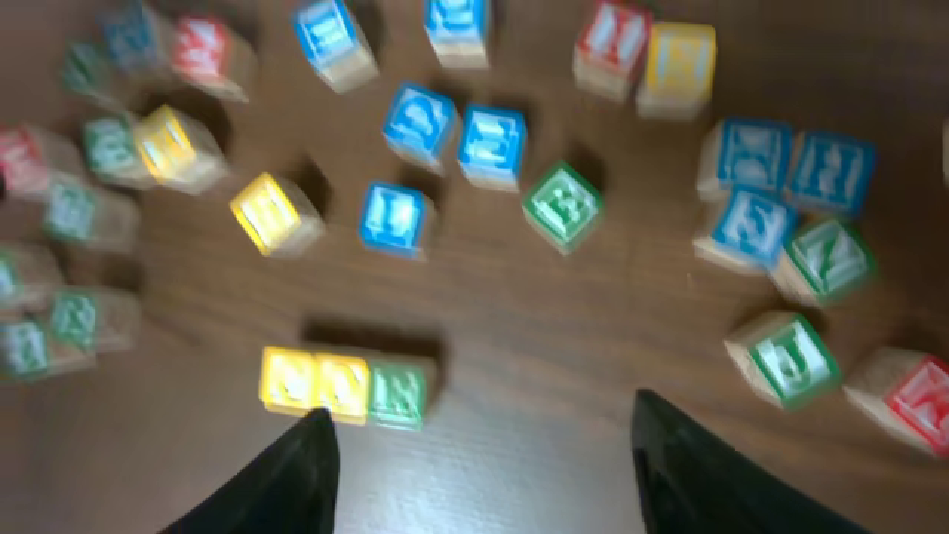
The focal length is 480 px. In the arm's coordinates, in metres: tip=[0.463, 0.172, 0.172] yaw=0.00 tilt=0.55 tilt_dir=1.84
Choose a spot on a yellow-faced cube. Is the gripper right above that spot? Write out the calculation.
Yellow-faced cube: at (344, 370)
Spot straight below the gripper: (521, 358)
Error right in the picture ≈ -0.091 m
Error up in the picture ≈ -0.006 m
Picture right, in the arm's axes = (cos(yaw), sin(yaw)) = (cos(0.00), sin(0.00)) = (1.000, 0.000)
Picture up, in the arm's axes = (-sin(yaw), cos(yaw)) = (0.000, 1.000)
Move = error right * picture right + error up * picture up = -0.091 * (1.000, 0.000) + (-0.006) * (0.000, 1.000) = (-0.091, -0.006) m
Goal = tip + move = (0.463, 0.172) + (-0.091, -0.006) = (0.372, 0.166) m
Distance to move = sqrt((-0.091)^2 + (-0.006)^2) = 0.091 m
Lined up (within 0.02 m)? 0.091 >= 0.02, so no
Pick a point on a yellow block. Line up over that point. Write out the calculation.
Yellow block: at (264, 212)
Spot straight below the gripper: (521, 358)
Error right in the picture ≈ -0.138 m
Error up in the picture ≈ 0.079 m
Picture right, in the arm's axes = (cos(yaw), sin(yaw)) = (cos(0.00), sin(0.00)) = (1.000, 0.000)
Picture up, in the arm's axes = (-sin(yaw), cos(yaw)) = (0.000, 1.000)
Move = error right * picture right + error up * picture up = -0.138 * (1.000, 0.000) + 0.079 * (0.000, 1.000) = (-0.138, 0.079) m
Goal = tip + move = (0.463, 0.172) + (-0.138, 0.079) = (0.325, 0.251) m
Distance to move = sqrt((-0.138)^2 + 0.079^2) = 0.159 m
Lined up to begin with (within 0.02 m)? 0.159 >= 0.02, so no
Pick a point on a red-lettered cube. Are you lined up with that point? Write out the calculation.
Red-lettered cube: at (215, 61)
Spot straight below the gripper: (521, 358)
Error right in the picture ≈ -0.170 m
Error up in the picture ≈ 0.167 m
Picture right, in the arm's axes = (cos(yaw), sin(yaw)) = (cos(0.00), sin(0.00)) = (1.000, 0.000)
Picture up, in the arm's axes = (-sin(yaw), cos(yaw)) = (0.000, 1.000)
Move = error right * picture right + error up * picture up = -0.170 * (1.000, 0.000) + 0.167 * (0.000, 1.000) = (-0.170, 0.167) m
Goal = tip + move = (0.463, 0.172) + (-0.170, 0.167) = (0.293, 0.339) m
Distance to move = sqrt((-0.170)^2 + 0.167^2) = 0.238 m
Lined up (within 0.02 m)? 0.238 >= 0.02, so no
